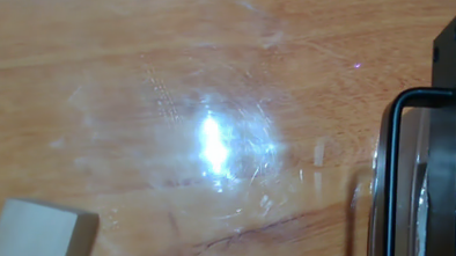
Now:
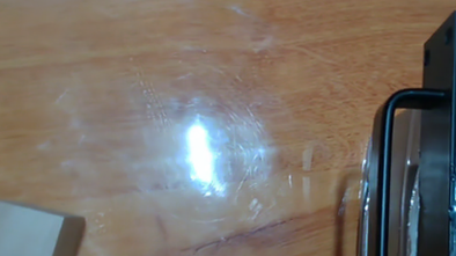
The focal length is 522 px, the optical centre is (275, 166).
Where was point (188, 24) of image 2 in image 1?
[198, 21]
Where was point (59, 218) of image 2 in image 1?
[73, 215]
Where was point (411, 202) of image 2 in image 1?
[420, 200]
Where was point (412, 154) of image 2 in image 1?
[422, 152]
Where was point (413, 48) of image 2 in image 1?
[425, 42]
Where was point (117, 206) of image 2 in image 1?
[129, 203]
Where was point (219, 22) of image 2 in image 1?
[229, 18]
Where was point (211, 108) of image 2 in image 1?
[221, 104]
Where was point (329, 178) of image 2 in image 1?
[339, 174]
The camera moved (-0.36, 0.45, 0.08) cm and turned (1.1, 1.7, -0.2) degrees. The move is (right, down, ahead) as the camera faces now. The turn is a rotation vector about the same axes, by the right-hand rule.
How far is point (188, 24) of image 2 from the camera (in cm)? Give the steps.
Same point in image 1: (198, 21)
Lens distortion: small
Without the rotation = (198, 21) rotated by (-1.1, -1.7, 0.2) degrees = (183, 31)
Parallax in y = 31 − 24 = 7 px, too small to triangulate
Depth by eye ≈ 39.7 cm
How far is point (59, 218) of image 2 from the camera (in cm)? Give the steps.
Same point in image 1: (73, 215)
Lens distortion: small
Without the rotation = (73, 215) rotated by (-1.1, -1.7, 0.2) degrees = (54, 225)
Parallax in y = 225 − 218 = 7 px, too small to triangulate
Depth by eye ≈ 32.4 cm
